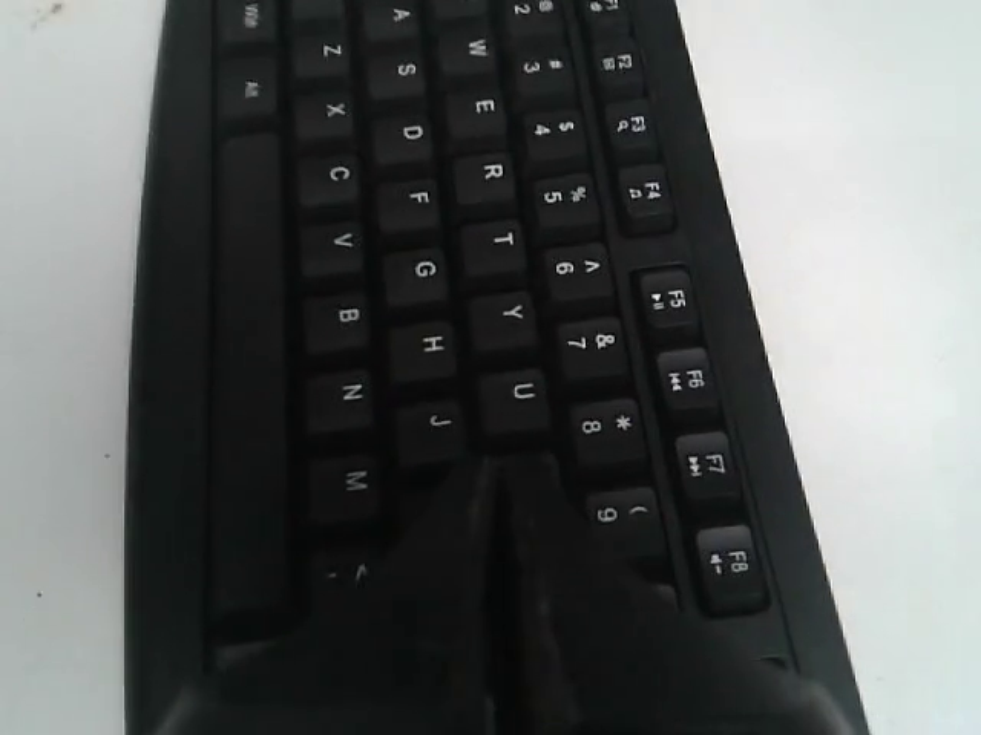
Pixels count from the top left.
the key located at x=733, y=585 how wide
Answer in centimetres. A rough figure will do.
1cm
Measure the space bar for me, longest side. Answer in centimetres. A rough figure will do.
12cm
Which has the lower depth value, the keyboard or the key located at x=733, y=585?
the key
